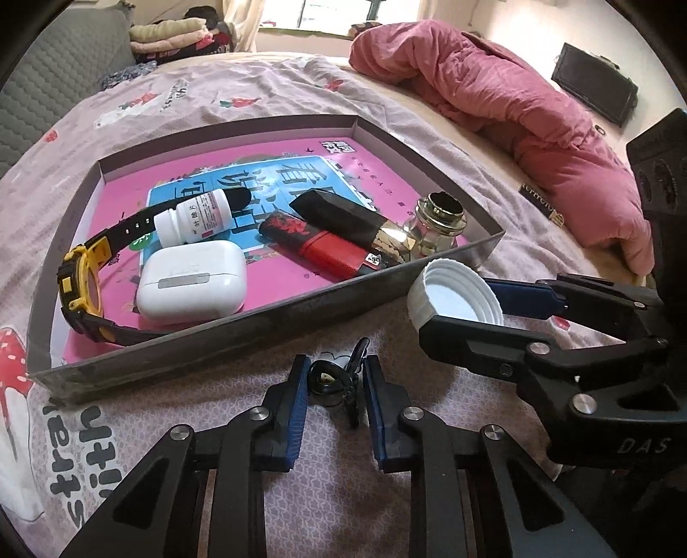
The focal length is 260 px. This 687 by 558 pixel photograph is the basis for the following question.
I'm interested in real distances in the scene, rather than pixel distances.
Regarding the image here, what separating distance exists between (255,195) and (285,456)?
176 mm

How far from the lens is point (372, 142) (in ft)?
0.853

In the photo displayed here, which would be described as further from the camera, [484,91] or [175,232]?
[484,91]

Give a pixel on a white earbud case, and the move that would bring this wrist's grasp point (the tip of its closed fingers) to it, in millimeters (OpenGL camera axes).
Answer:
[193, 281], offset (-66, 41, 22)

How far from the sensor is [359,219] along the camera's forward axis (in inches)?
5.84

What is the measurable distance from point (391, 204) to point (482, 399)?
0.160 meters

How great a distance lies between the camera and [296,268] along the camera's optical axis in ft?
0.489

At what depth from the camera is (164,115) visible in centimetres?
27.6

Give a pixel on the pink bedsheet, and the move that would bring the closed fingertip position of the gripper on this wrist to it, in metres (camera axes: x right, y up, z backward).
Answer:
(258, 90), offset (-0.153, 0.421, -0.245)

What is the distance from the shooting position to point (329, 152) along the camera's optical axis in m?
0.249

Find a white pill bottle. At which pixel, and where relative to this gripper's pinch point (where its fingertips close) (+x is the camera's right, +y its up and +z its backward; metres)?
(196,217), offset (-0.081, 0.079, 0.000)

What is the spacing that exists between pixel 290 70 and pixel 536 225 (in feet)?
2.202

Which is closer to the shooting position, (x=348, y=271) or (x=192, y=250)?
(x=192, y=250)

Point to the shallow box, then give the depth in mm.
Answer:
[215, 339], 97 mm

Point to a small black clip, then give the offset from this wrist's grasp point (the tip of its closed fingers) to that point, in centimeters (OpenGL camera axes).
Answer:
[339,386], offset (0.1, -0.8, 1.1)

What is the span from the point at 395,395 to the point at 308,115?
0.288m

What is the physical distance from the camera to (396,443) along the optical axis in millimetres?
69

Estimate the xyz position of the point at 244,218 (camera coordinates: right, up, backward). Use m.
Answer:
(-0.064, 0.052, -0.167)

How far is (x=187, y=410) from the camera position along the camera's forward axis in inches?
3.96

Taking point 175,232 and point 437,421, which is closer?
point 437,421

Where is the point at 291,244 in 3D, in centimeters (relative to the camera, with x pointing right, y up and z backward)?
(-2.7, 2.9, -14.9)

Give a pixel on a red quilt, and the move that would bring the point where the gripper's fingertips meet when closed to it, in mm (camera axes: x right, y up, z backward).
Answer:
(493, 99), offset (340, 464, -258)

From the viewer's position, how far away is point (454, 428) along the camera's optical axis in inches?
2.86
